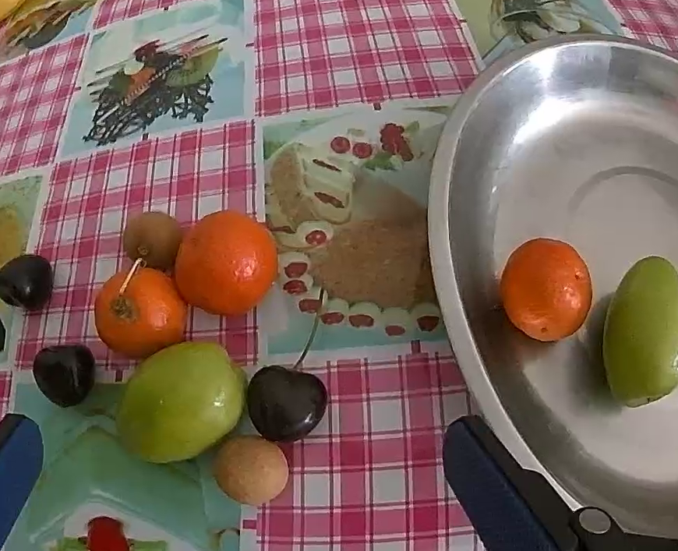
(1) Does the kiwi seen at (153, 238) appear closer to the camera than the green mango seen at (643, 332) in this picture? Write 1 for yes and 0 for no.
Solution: 0
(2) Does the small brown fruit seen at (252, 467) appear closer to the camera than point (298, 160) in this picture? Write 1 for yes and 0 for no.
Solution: 1
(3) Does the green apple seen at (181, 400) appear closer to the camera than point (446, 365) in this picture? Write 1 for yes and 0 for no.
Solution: 1
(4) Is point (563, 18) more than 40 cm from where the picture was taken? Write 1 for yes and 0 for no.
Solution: 0
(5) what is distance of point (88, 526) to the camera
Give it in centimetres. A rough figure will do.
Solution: 16 cm
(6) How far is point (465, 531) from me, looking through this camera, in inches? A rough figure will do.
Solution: 6 in
